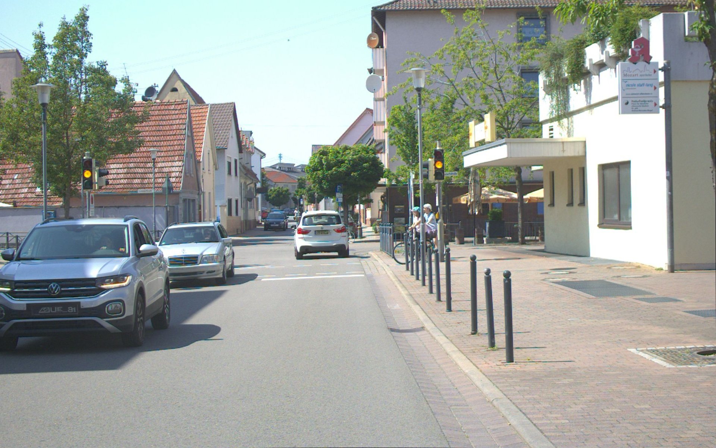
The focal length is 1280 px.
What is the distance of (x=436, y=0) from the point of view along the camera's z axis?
6885 cm

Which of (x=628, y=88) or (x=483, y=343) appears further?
(x=628, y=88)

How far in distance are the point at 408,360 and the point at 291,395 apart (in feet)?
10.7

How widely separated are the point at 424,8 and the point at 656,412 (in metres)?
59.3

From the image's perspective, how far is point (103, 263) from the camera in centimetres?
1542

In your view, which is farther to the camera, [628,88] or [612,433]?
[628,88]

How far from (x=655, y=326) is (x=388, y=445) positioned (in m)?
8.76

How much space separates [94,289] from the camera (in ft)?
48.1

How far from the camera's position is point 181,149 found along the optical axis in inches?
2634

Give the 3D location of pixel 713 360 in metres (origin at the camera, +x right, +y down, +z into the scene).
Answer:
(3.52, 1.38, 12.57)

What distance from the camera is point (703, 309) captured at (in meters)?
18.6

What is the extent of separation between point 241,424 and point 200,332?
26.0 ft

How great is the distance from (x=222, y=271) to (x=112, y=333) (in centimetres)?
1452

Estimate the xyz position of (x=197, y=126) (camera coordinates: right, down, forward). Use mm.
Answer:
(-8380, -4915, 67614)

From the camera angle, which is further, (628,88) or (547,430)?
(628,88)

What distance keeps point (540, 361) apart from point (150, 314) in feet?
16.0

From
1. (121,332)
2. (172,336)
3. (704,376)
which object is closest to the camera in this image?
(704,376)

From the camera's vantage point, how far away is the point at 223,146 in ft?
254

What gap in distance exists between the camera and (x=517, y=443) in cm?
880

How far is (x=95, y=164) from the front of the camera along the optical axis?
33454 mm

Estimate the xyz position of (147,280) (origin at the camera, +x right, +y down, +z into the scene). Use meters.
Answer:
(-2.47, 0.73, 15.19)

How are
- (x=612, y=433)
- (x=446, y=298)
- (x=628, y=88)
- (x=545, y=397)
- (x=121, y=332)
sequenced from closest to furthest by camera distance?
(x=612, y=433), (x=545, y=397), (x=121, y=332), (x=446, y=298), (x=628, y=88)

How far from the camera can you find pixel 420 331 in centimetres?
1804
